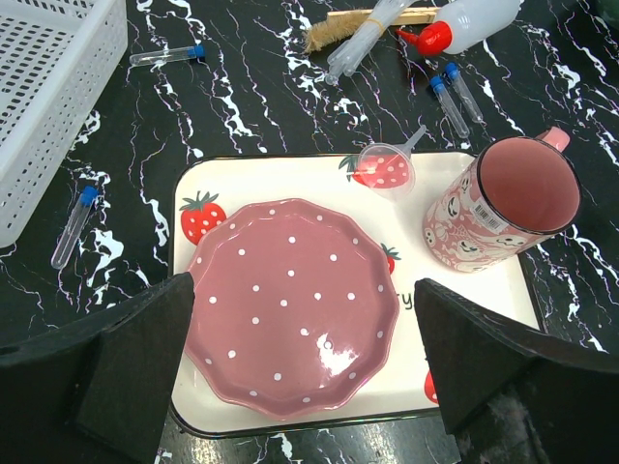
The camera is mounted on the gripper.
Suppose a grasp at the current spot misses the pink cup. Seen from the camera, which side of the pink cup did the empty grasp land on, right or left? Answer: Left
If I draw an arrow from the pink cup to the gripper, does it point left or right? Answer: Left
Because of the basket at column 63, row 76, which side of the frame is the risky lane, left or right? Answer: Left
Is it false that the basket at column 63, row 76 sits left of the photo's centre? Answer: No
